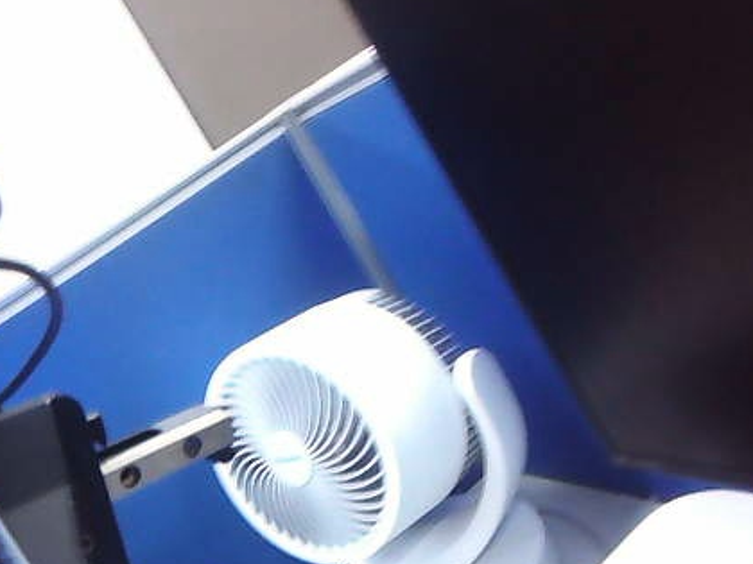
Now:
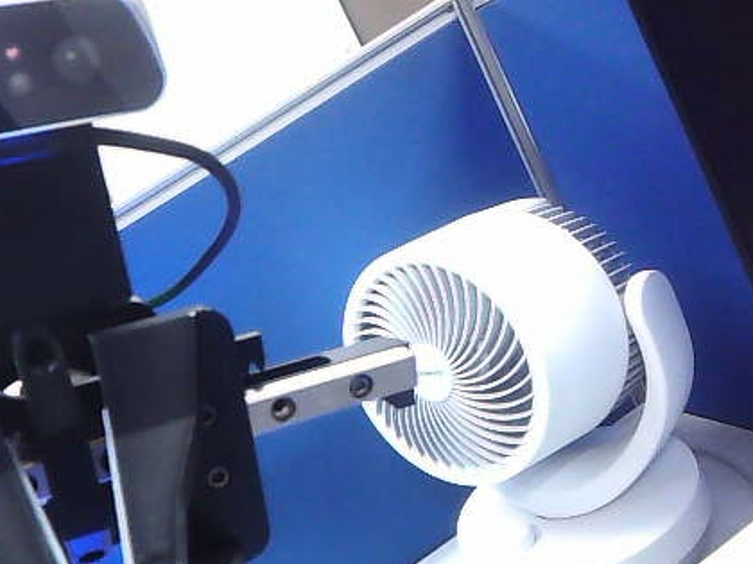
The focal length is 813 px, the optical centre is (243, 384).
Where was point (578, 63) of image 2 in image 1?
[393, 169]
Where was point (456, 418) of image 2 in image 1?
[318, 501]
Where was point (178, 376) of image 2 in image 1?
moved
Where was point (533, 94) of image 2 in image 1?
[359, 196]
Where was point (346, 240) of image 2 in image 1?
[202, 338]
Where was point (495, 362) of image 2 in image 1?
[347, 444]
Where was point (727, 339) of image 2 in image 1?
[550, 406]
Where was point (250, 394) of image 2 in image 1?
moved
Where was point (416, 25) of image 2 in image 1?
[249, 138]
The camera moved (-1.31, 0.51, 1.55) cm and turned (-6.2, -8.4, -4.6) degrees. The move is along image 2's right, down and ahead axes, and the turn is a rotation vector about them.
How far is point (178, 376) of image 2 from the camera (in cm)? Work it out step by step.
Match in image 1: it moved, so can't triangulate
Estimated depth ≈ 15.7 cm
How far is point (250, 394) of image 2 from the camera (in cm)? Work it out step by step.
Match in image 1: it moved, so can't triangulate
Estimated depth ≈ 18.7 cm
